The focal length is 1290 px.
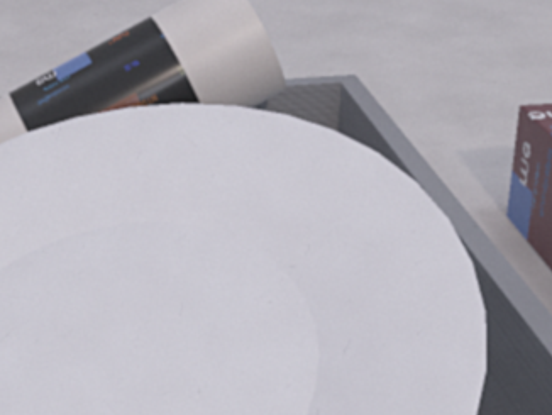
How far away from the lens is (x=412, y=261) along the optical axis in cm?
42.3

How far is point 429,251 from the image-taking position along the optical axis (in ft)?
1.390

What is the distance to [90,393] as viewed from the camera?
1.364ft

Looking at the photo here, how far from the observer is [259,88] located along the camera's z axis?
1.955 feet

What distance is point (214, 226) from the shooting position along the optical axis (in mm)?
463

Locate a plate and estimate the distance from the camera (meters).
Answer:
(115,397), 0.413 meters

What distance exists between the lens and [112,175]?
483 mm

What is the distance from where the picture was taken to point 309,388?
15.91 inches

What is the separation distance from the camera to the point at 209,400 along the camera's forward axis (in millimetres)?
406
